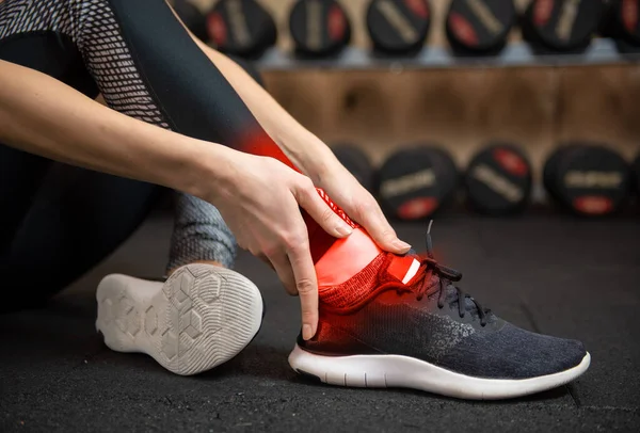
max dimension of the athletic sneaker at pixel (428, 337) = 24.4 cm
the white shoe sole at pixel (421, 374) span = 26.6 cm
distance between the athletic sneaker at pixel (428, 337) and the white shoe sole at pixel (421, 374) = 3.4 cm
depth of the athletic sneaker at pixel (428, 337) = 89.5 cm
